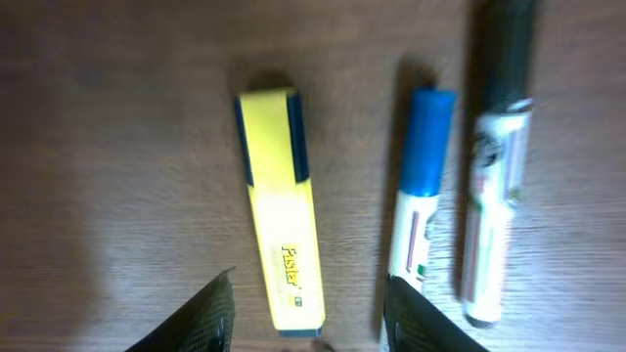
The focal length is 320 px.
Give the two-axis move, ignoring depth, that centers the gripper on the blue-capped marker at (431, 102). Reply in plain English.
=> The in-plane displacement between the gripper axis and the blue-capped marker at (431, 102) amounts to 4.1 cm to the right and 4.9 cm up.
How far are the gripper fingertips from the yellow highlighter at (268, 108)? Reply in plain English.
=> The straight-line distance between the gripper tips and the yellow highlighter is 6.1 cm.
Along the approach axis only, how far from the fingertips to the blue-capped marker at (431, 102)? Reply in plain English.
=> Looking down the gripper's axis, the fingertips are behind the blue-capped marker at (431, 102) by 3.7 cm.
